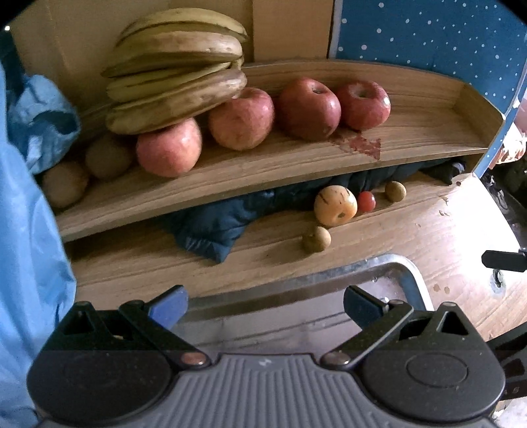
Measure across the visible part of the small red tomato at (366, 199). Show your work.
Actual span ~ 2.5 cm
Opposite edges: (366, 191), (366, 212)
Span in the image = 212 - 191 = 21 px
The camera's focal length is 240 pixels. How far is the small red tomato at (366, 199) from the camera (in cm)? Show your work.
Distance = focal length * actual span / span in the image = 240 * 2.5 / 21 = 28.6 cm
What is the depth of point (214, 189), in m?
0.222
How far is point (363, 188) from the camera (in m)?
0.283
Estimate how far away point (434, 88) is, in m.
0.280
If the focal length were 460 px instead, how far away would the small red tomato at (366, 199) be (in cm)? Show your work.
Distance = focal length * actual span / span in the image = 460 * 2.5 / 21 = 54.8 cm
